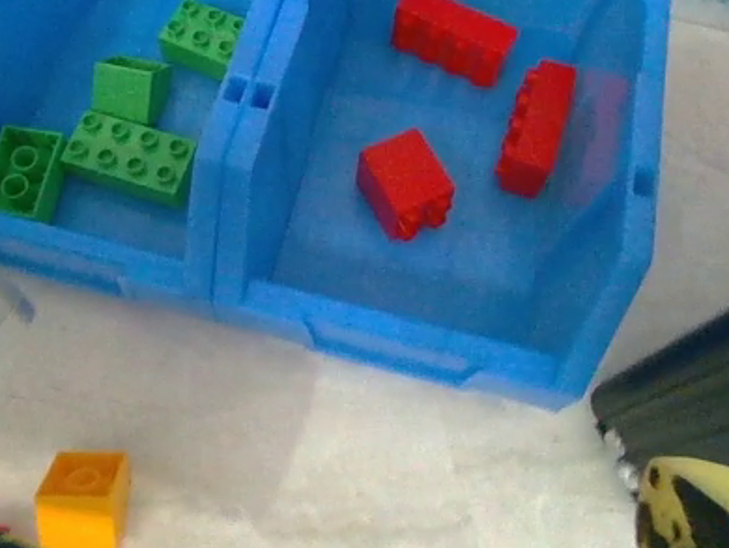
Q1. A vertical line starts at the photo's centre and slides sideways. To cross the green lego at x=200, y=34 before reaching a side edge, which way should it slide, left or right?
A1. Left.

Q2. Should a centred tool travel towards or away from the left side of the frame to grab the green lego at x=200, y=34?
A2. Towards.

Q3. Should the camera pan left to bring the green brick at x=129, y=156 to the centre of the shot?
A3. Yes.

